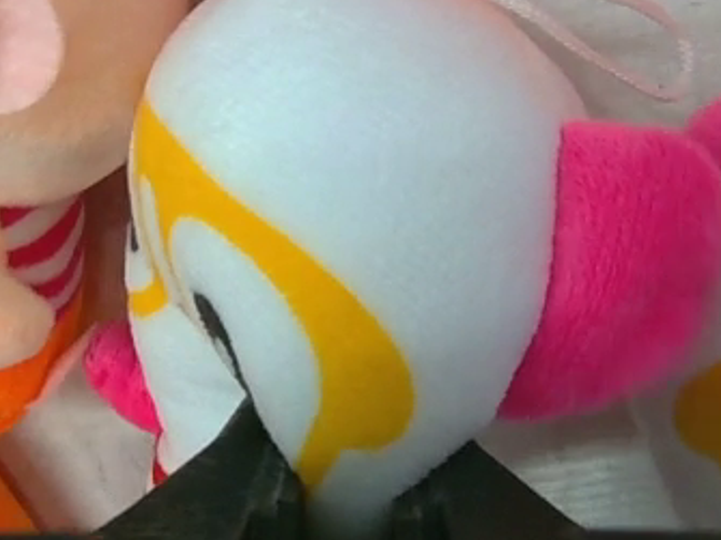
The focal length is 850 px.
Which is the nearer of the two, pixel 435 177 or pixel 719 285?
pixel 435 177

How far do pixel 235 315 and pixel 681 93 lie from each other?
0.401 ft

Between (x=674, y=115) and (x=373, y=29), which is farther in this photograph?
(x=674, y=115)

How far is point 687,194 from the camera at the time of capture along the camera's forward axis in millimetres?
107

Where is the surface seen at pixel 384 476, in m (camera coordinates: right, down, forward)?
(0.003, 0.025, 0.102)

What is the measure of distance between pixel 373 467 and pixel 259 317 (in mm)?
23

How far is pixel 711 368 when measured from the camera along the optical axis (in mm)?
126

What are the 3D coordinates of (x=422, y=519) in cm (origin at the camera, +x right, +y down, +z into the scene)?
(0.6, 2.4, 8.2)

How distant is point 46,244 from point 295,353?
0.097 meters

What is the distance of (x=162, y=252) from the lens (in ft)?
0.389

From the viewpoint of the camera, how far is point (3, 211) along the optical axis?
16.1cm

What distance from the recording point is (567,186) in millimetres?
105

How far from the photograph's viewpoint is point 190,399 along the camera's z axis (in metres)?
0.151

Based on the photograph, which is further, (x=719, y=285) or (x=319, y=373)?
(x=719, y=285)

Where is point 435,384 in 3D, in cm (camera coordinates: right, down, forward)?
(0.9, 1.3, 9.9)

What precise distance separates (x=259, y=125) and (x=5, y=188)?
0.073 m

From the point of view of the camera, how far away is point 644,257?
0.105 meters

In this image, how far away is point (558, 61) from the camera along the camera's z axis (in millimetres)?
190

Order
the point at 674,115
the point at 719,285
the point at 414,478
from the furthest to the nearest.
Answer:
the point at 674,115 → the point at 719,285 → the point at 414,478

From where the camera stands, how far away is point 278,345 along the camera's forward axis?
10.0cm

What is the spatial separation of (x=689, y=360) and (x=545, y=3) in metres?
0.095

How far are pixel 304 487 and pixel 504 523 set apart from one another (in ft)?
0.102

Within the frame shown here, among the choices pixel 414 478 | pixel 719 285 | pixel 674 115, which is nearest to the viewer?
pixel 414 478
